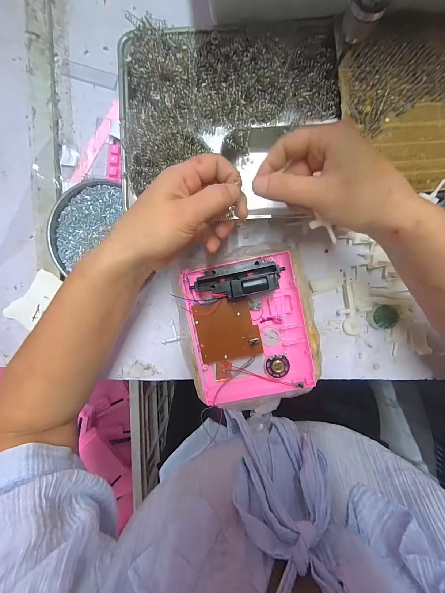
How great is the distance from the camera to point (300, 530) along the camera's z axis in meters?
0.19

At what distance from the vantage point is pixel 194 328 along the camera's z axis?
309mm

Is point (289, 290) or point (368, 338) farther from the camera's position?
point (368, 338)

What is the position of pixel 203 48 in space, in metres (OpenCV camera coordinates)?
(-0.021, -0.277, 0.286)

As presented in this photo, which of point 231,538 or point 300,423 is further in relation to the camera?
point 300,423

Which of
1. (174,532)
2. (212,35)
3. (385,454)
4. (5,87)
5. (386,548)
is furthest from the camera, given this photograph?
(5,87)

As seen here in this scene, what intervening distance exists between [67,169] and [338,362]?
442mm

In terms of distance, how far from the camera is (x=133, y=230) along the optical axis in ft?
0.67

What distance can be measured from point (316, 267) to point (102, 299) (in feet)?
0.85

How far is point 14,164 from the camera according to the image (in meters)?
0.34

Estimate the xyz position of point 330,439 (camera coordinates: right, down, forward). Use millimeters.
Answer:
(119, 157, 281)

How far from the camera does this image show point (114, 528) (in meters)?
0.24

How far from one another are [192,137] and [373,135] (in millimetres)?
201

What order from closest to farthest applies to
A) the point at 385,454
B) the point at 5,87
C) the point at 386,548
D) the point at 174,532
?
the point at 386,548
the point at 174,532
the point at 385,454
the point at 5,87

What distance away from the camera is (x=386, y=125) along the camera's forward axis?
283 mm

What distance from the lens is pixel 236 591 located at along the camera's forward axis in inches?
6.52

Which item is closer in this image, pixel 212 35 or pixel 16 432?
pixel 16 432

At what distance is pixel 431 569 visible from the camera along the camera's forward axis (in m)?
0.15

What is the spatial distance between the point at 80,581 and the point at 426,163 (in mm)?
499

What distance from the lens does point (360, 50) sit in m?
0.28

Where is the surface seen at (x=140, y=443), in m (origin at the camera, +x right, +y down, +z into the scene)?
(-0.209, 0.378, 0.656)

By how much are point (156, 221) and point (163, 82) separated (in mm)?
192

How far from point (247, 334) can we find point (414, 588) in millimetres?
220
